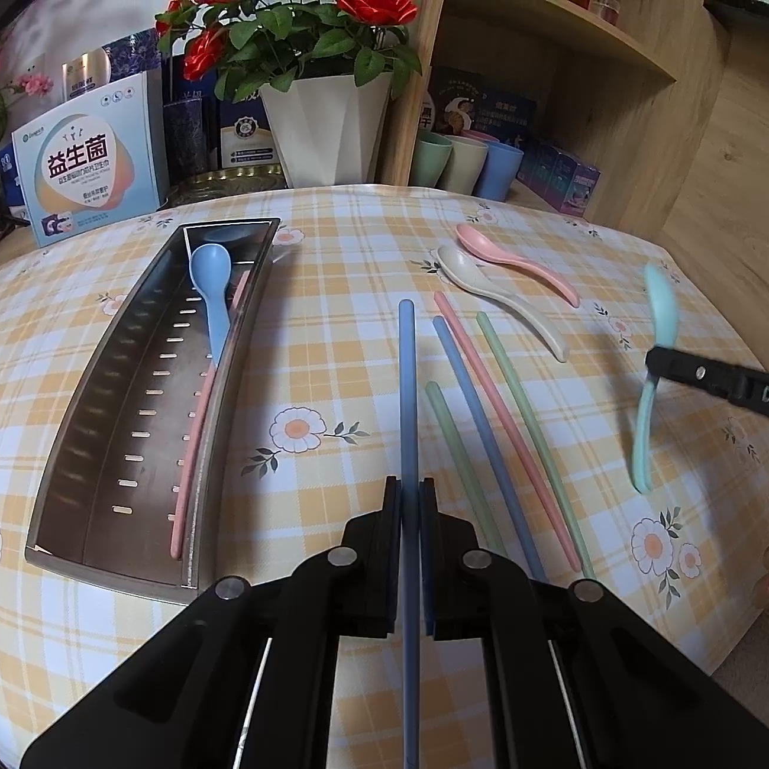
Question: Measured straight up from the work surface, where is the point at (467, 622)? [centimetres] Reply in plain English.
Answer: Its height is 9.2 cm.

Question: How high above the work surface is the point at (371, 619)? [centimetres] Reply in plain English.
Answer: It's 9.2 cm up.

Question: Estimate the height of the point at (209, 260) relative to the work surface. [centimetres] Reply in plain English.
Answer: Its height is 1.7 cm.

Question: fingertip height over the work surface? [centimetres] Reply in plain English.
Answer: I'd estimate 4.8 cm.

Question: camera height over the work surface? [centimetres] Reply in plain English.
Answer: The camera is at 16.9 cm.

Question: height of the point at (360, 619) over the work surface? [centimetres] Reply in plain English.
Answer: It's 9.2 cm up.

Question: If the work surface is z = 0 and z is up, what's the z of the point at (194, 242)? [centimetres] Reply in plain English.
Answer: Its height is 2.4 cm.

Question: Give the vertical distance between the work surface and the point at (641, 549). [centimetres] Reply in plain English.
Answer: It's 0.0 cm up.

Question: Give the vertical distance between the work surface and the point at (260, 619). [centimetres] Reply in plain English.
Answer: It's 8.9 cm up.

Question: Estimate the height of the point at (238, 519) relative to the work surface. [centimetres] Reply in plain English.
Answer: Its height is 0.0 cm.

